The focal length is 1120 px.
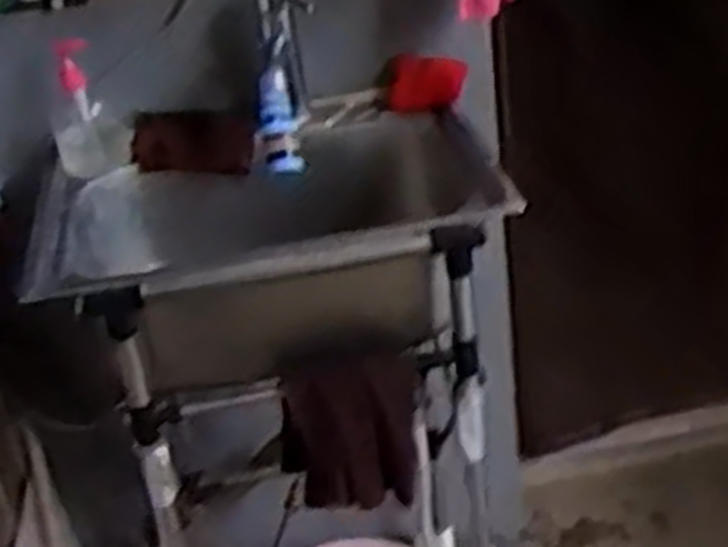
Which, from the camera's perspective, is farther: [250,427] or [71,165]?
[250,427]

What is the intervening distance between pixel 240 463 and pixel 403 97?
0.645m

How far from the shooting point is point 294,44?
58.96 inches

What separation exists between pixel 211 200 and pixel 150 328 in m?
0.317

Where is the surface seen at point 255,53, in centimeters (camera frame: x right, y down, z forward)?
(-14.2, -28.6, 146.9)

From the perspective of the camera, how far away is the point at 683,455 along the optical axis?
2.186 metres

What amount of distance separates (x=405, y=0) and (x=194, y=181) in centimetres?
38.5

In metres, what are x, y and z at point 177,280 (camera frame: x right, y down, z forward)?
(-0.198, 0.007, 1.188)

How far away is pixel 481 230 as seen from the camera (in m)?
1.201

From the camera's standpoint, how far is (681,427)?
89.07 inches

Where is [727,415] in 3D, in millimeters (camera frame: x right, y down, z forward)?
(749, 293, 2276)

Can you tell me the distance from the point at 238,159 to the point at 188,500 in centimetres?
59.1

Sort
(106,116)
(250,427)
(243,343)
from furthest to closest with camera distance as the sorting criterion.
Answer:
(250,427) → (106,116) → (243,343)

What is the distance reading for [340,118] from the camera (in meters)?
1.540

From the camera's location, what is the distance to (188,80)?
1502 millimetres

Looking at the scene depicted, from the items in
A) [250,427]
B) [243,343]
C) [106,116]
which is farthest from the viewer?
[250,427]

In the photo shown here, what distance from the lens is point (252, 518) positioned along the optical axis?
1.820 m

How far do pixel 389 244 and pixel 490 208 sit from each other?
0.123m

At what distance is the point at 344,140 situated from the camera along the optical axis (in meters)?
1.486

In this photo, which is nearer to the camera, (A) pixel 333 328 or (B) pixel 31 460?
(A) pixel 333 328

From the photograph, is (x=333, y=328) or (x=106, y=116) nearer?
(x=333, y=328)

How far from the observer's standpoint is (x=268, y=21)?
1.451 metres

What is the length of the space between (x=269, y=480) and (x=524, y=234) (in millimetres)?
751
